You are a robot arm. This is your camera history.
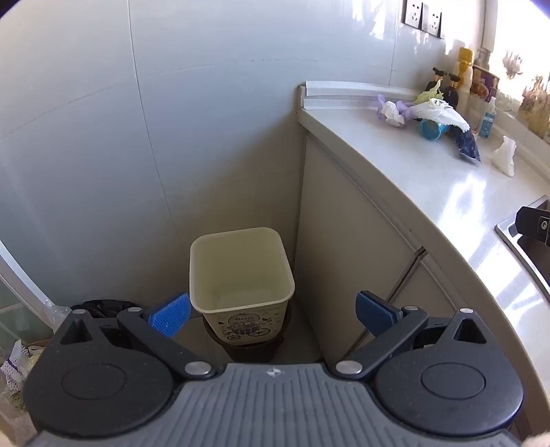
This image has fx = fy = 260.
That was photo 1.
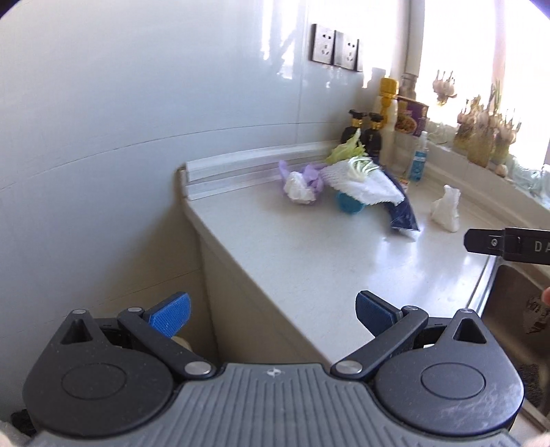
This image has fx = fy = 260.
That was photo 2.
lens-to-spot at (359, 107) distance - 21.7 inches
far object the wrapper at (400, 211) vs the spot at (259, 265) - The wrapper at (400, 211)
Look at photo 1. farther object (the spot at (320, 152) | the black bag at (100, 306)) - The black bag at (100, 306)
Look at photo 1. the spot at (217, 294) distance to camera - 27.2 inches
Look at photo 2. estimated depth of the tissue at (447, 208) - 14.5 inches
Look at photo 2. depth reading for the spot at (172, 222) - 14.9 inches
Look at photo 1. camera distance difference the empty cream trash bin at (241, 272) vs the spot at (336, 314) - 3.6 inches
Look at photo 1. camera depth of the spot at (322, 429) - 1.5 inches
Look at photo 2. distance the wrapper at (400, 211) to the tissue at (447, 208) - 4.3 inches
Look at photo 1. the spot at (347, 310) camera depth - 20.5 inches
